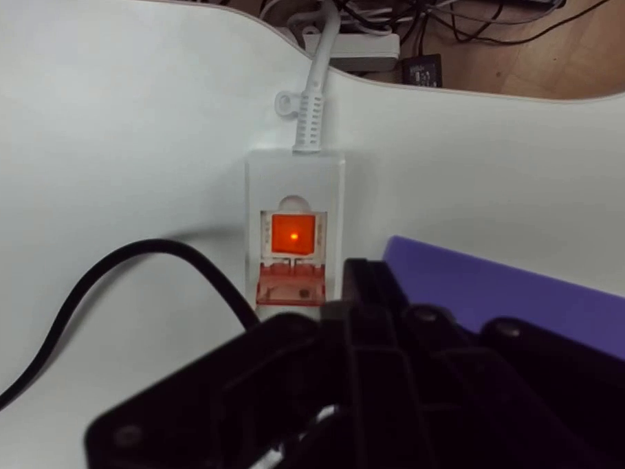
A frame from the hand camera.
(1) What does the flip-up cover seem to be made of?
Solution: Clear reddish plastic
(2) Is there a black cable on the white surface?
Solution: Yes, a black cable curves across the left side of the white surface.
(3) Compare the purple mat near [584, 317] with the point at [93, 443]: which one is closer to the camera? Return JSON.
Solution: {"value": "point at [93, 443]"}
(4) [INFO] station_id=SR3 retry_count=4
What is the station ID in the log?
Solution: The station ID is SR3.
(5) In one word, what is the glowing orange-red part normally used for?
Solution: Switching
